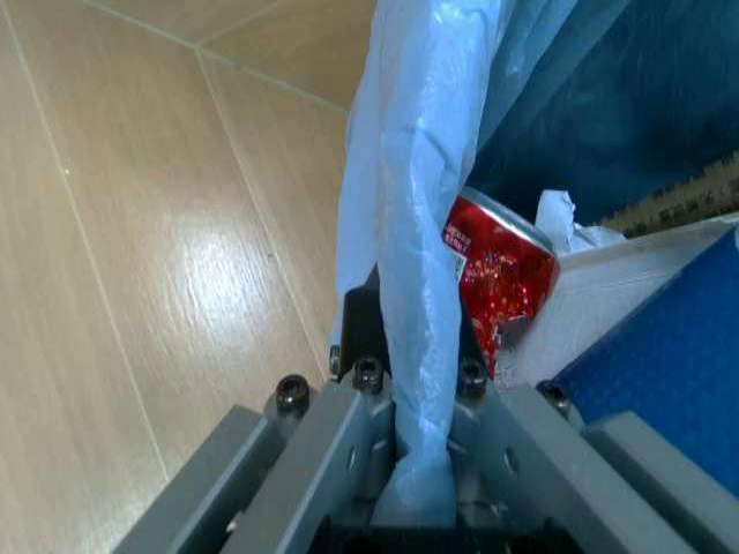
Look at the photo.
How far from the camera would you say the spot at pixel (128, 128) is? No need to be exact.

Roughly 337 mm

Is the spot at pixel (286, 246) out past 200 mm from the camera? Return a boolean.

True

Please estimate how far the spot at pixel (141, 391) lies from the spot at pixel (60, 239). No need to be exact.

Roughly 121 mm

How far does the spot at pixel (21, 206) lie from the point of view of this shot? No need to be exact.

Roughly 316 mm

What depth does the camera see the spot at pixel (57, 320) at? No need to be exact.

Roughly 307 mm

